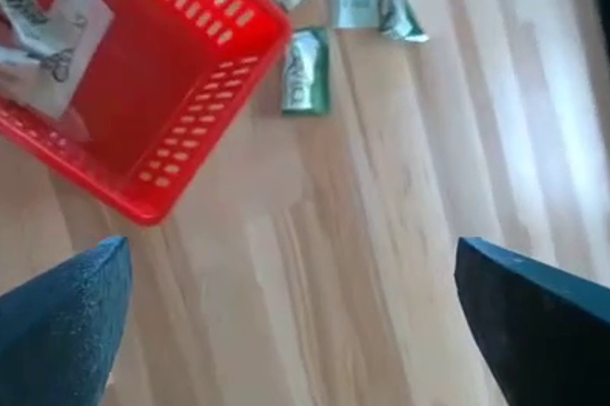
<question>How far into the scene is the basket, counting from the camera? A rough figure will do.</question>
<answer>Its depth is about 27 centimetres.</answer>
<question>In three-dimensional space, how far apart are the packet at column 308, row 54 and the basket at column 191, row 46? A rough figure will do.</question>
<answer>About 7 centimetres, straight-line.</answer>
<question>How long is the packet at column 308, row 54, as best you can tell? A rough figure will do.</question>
<answer>About 5 centimetres, I think.</answer>
<question>How far from the camera would you say the packet at column 308, row 54 is? A rough figure will do.</question>
<answer>Depth: 28 centimetres.</answer>
